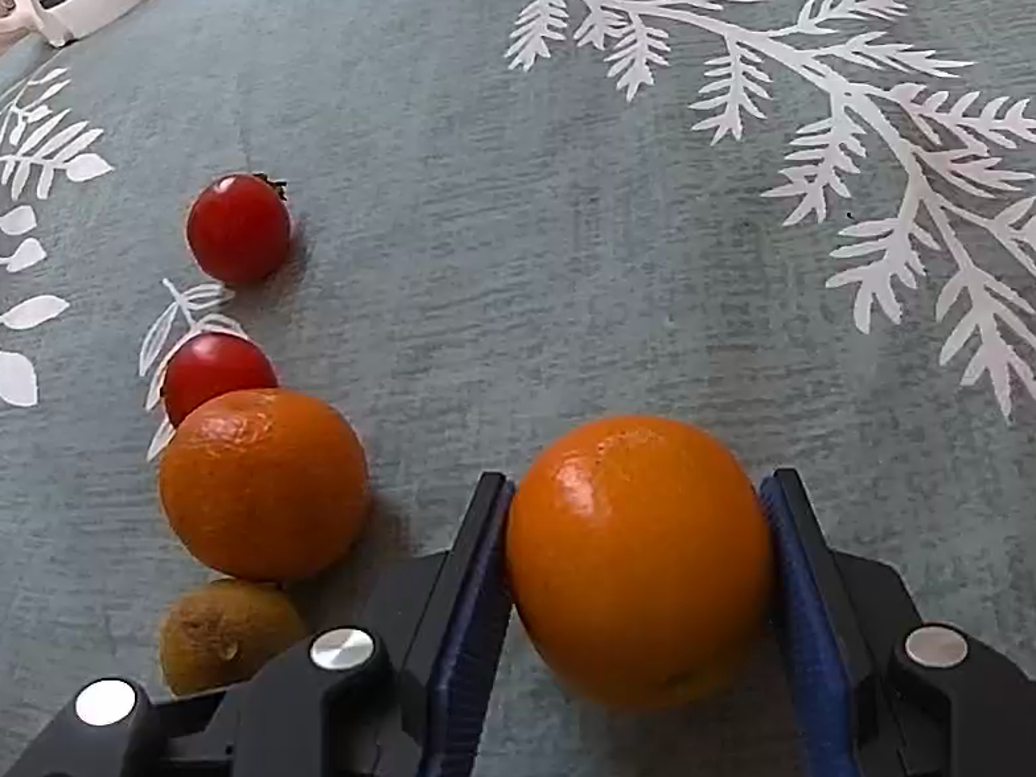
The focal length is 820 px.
Input: Assuming the orange at (x=634, y=526) and the red tomato at (x=238, y=229) were identical in real size, which would cover more pixels, the red tomato at (x=238, y=229) or the orange at (x=634, y=526)?
Output: The orange.
Input: If the red tomato at (x=238, y=229) and the orange at (x=634, y=526) swapped places, on which side of the red tomato at (x=238, y=229) would the orange at (x=634, y=526) then be in the image, left or right?
Output: Left.
Input: A list of the two items meant to run from right to left was accidentally written left to right. Which item heads that mistaken list, the red tomato at (x=238, y=229) or the orange at (x=634, y=526)?
Output: The red tomato.
Input: To touch the red tomato at (x=238, y=229), would the camera have to travel farther than the orange at (x=634, y=526) is from it?
Output: Yes.
